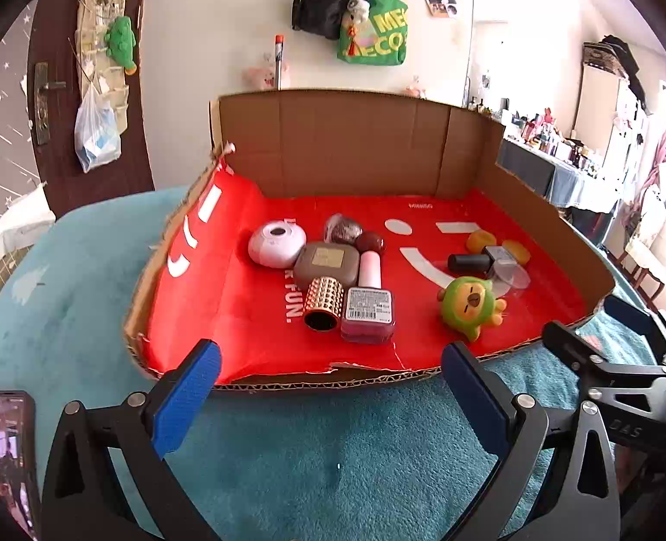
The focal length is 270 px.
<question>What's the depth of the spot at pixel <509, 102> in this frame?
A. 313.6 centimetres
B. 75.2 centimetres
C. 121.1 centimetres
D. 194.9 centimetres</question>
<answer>C</answer>
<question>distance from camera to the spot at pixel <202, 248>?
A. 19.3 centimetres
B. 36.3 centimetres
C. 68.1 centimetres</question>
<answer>A</answer>
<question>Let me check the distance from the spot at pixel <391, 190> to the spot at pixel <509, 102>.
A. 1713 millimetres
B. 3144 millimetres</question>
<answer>A</answer>
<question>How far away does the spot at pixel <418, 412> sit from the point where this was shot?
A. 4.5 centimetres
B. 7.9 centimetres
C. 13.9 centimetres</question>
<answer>C</answer>
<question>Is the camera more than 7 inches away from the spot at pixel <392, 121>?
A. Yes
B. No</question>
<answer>A</answer>
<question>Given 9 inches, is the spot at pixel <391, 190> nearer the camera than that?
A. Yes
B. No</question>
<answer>B</answer>
